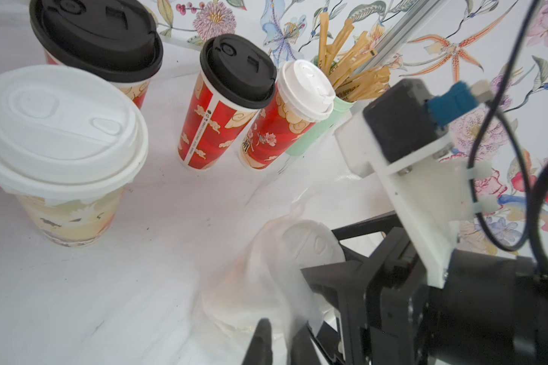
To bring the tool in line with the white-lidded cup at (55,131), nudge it left.
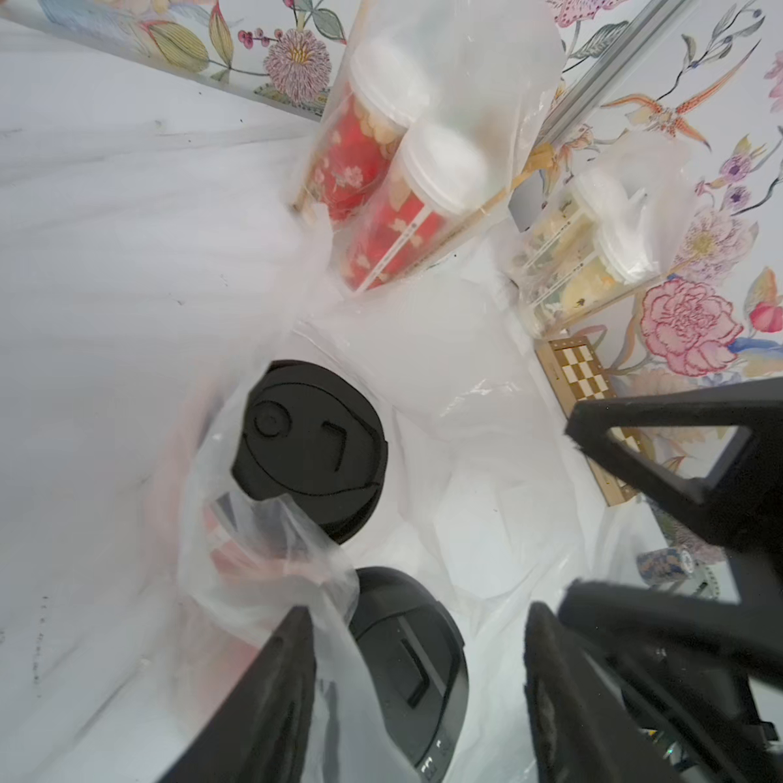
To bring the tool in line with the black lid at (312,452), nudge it left.
